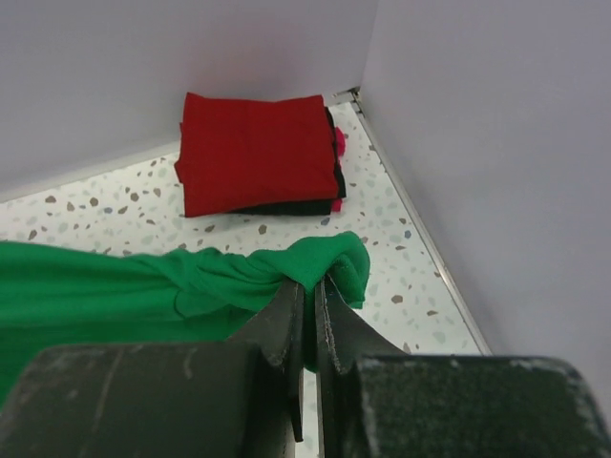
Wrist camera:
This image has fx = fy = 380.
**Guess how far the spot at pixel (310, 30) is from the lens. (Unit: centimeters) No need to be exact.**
Approximately 62 cm.

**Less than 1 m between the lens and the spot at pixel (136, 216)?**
Yes.

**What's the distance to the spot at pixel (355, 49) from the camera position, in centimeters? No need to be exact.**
Approximately 69 cm.

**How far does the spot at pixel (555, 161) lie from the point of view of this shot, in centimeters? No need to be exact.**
Approximately 40 cm.

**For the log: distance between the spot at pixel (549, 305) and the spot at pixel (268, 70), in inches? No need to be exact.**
Approximately 22 in.

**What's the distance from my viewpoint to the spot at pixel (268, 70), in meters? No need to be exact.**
Approximately 0.66 m.

